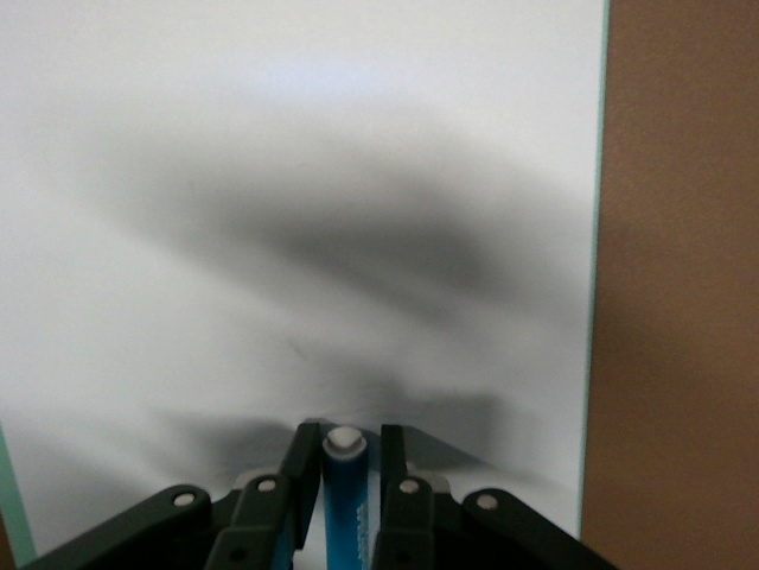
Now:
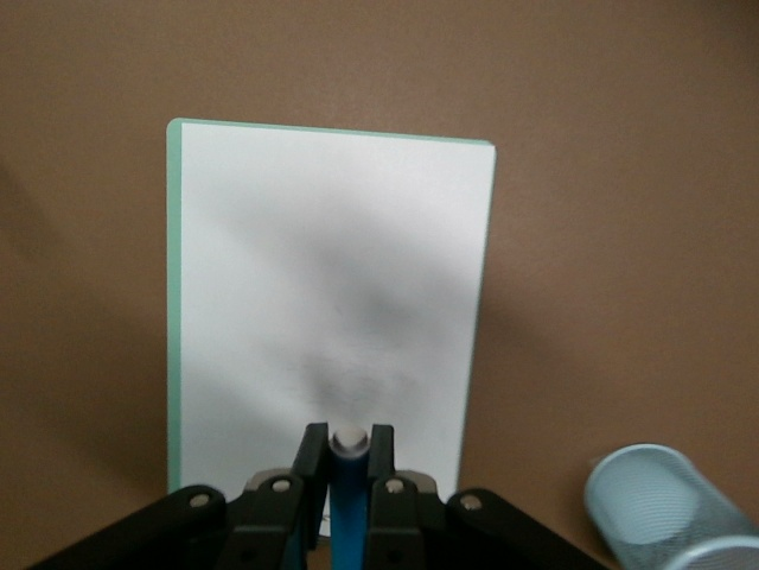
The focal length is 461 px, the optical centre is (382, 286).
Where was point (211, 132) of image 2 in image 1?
out of view
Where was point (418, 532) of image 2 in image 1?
on the gripper
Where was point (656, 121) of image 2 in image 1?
out of view
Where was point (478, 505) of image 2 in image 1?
on the gripper
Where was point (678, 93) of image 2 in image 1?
out of view
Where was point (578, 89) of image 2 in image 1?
out of view
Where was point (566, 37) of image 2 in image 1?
out of view
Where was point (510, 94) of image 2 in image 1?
out of view
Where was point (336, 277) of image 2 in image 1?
[280, 285]
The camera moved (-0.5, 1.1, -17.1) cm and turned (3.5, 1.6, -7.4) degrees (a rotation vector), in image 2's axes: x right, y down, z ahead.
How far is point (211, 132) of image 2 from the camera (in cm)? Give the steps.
Match in image 1: out of view, so can't triangulate
Estimated depth ≈ 30.8 cm
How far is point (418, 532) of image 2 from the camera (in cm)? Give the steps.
Match in image 1: it moves with the camera, so can't triangulate
Estimated depth ≈ 9.5 cm
